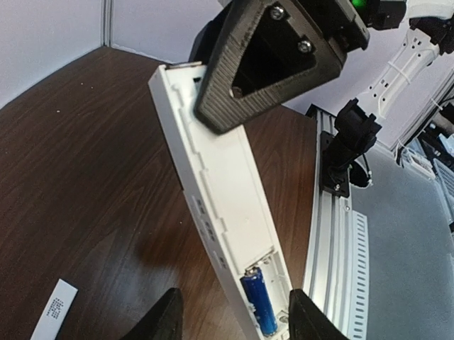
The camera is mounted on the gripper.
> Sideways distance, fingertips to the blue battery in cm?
0.7 centimeters right
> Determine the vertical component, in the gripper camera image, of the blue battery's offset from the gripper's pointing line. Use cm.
0.5 centimeters up
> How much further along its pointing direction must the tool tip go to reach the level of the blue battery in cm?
0.7 centimeters
